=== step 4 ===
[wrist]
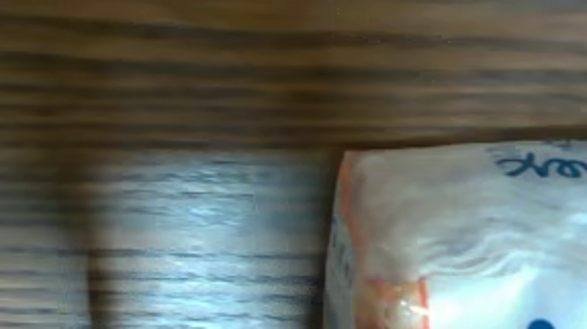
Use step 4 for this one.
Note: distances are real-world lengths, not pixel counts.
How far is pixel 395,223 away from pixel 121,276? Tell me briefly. Approximately 4.0cm.
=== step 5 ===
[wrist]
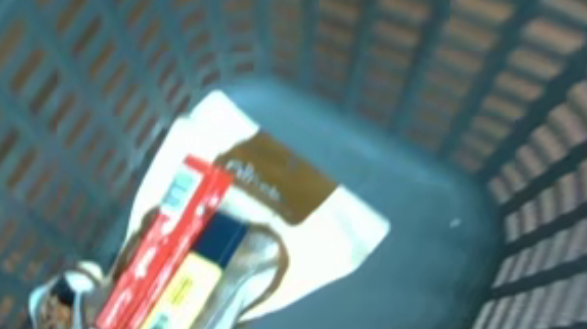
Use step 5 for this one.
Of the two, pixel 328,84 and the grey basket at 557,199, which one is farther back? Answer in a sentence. Pixel 328,84, it's more distant.
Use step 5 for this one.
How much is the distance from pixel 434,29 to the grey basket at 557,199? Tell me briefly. Best guess: 11.1cm.
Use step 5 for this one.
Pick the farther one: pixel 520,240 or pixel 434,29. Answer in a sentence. The farther one is pixel 520,240.
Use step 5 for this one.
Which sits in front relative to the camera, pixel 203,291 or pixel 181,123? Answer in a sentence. It looks like pixel 203,291 is nearer.
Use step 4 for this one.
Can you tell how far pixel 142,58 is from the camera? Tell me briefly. About 7.6cm from the camera.
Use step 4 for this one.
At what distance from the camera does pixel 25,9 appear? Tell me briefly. Roughly 7.1cm.
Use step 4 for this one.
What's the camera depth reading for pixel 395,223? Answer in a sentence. It's 7.8cm away.
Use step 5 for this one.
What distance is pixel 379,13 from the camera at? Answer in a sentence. Pixel 379,13 sits about 36.5cm away.
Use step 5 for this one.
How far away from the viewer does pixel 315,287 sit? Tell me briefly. Approximately 43.6cm.
